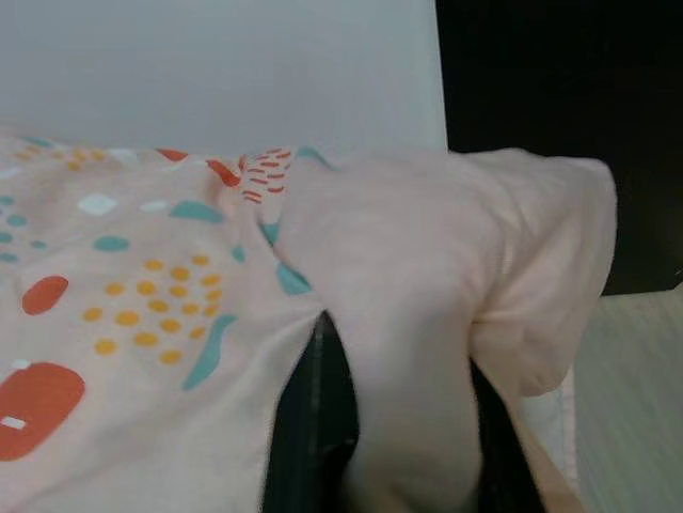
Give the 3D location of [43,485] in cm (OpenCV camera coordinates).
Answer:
(-7.1, 5.6, 10.3)

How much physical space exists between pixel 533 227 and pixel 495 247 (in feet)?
0.073

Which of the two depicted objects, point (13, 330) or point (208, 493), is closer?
point (208, 493)

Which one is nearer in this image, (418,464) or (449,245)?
(418,464)

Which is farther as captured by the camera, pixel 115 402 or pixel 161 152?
pixel 161 152

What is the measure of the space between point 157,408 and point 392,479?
0.068 metres

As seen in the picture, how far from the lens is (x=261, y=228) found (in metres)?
0.154

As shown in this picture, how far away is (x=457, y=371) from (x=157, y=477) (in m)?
0.072

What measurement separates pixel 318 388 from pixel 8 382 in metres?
0.100

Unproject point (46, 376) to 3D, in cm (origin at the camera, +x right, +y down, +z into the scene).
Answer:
(-8.2, 3.5, 11.9)

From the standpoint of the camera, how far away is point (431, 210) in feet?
0.336

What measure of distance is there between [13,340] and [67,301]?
0.68 inches

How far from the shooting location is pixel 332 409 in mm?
69

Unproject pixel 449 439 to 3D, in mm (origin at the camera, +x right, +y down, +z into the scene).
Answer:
(17, 29, 67)

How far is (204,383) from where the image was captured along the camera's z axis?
11.1 cm

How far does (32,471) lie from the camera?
10.5 centimetres

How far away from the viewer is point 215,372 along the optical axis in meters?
0.112

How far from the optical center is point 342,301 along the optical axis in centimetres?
8.4

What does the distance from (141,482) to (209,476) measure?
1.7 cm

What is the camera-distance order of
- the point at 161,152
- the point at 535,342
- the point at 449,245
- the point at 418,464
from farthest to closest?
the point at 161,152 → the point at 535,342 → the point at 449,245 → the point at 418,464

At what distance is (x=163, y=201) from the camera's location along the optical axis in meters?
0.179

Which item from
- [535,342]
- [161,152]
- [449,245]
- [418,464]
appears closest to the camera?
[418,464]

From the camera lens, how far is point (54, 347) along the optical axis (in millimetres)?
124
